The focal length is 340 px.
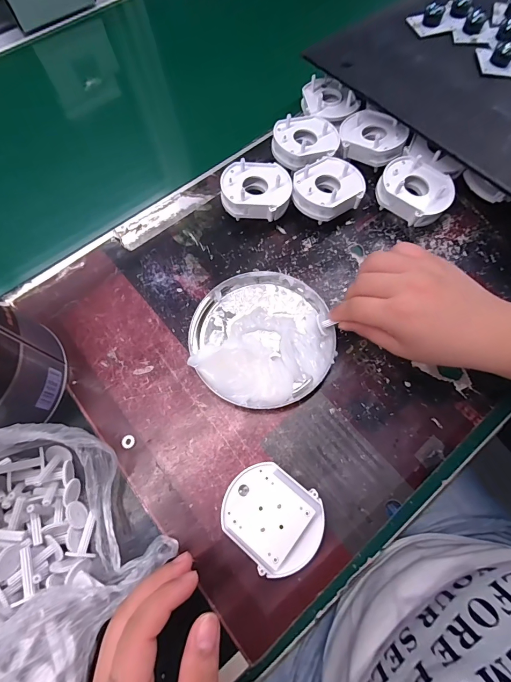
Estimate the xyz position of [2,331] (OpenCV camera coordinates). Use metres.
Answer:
(-0.176, -0.007, 0.236)

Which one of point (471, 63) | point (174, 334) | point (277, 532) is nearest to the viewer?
point (277, 532)

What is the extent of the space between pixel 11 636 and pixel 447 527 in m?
0.44

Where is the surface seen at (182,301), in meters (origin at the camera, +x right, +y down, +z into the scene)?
(-0.072, -0.039, 0.332)

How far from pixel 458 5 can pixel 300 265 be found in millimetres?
380

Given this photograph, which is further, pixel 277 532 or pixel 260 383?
pixel 260 383

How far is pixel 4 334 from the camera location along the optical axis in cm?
23.7

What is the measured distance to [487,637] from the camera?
0.21 m

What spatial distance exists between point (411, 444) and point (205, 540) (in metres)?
0.18

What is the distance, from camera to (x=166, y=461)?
279 millimetres

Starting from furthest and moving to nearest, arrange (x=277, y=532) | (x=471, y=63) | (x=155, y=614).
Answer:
(x=471, y=63)
(x=277, y=532)
(x=155, y=614)

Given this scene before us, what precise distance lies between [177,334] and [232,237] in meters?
0.12

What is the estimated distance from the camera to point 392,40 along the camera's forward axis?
39.7cm

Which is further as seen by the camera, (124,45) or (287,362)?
(124,45)

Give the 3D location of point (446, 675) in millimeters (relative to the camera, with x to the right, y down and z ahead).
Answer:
(113, 199, 201)

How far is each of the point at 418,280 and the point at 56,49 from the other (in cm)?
68.2

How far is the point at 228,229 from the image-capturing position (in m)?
0.36

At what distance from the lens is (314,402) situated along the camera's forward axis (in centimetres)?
29.2

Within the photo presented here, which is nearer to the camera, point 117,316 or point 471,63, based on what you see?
point 117,316

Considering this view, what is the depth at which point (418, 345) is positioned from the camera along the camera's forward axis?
24.2 cm

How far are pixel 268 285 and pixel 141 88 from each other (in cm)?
68.8

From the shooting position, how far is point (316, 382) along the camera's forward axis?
288 millimetres

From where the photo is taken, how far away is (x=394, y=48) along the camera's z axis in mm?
391
